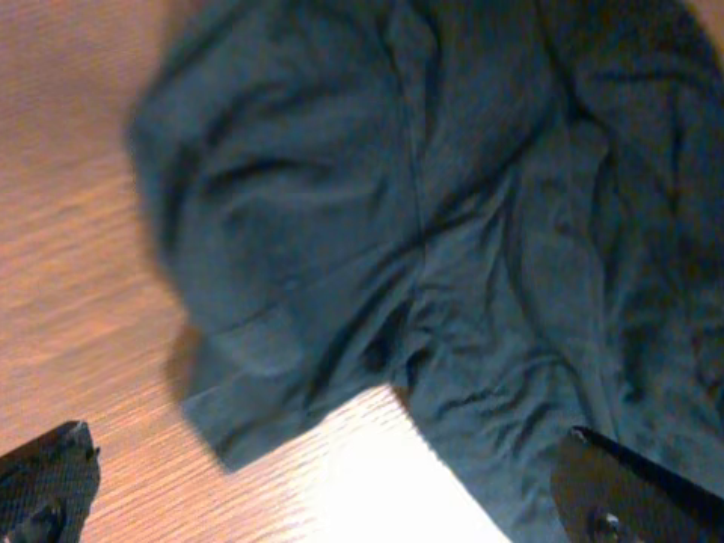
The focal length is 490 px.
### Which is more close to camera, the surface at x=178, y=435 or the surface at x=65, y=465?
surface at x=65, y=465

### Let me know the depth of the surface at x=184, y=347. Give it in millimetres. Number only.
207

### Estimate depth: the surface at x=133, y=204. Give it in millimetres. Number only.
200

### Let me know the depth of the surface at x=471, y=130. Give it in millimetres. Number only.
253

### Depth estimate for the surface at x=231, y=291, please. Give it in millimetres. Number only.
199

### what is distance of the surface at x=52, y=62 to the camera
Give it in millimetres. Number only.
190

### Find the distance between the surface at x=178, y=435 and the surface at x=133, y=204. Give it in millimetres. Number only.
101

